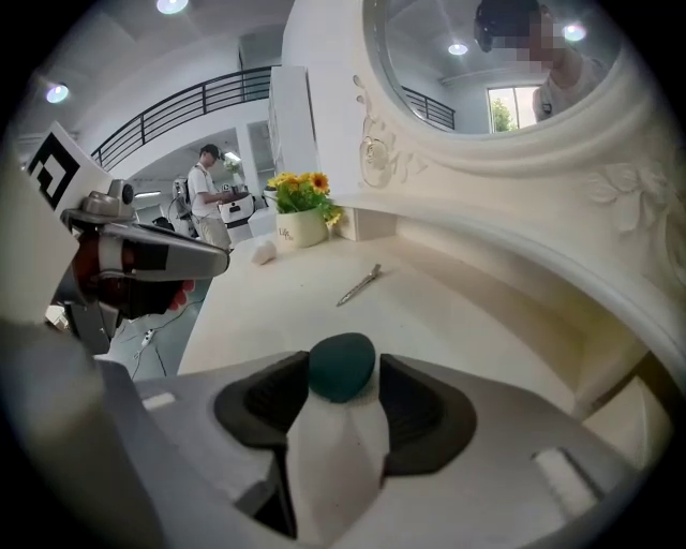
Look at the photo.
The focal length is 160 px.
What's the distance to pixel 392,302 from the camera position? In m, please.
~0.170m.
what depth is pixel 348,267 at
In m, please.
~0.249m.
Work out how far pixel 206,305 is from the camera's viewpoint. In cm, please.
~19.8cm.
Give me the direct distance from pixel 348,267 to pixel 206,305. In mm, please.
~228mm.
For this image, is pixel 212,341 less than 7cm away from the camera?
No.
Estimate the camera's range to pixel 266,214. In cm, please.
~114.3cm.
